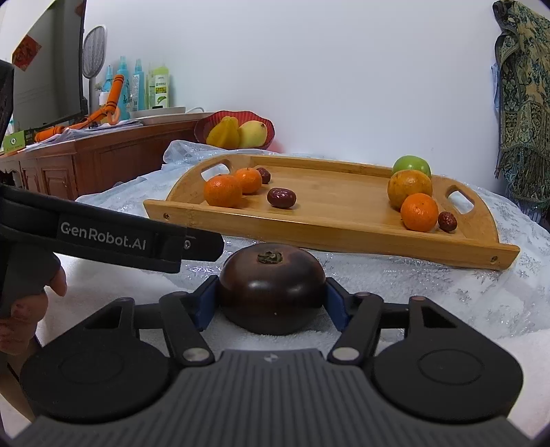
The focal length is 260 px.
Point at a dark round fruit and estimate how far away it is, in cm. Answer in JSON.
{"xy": [272, 286], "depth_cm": 11.4}
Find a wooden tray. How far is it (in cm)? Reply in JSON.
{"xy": [344, 237], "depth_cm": 20.0}
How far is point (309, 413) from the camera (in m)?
0.04
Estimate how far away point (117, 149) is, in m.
0.45
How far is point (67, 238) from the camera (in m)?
0.08
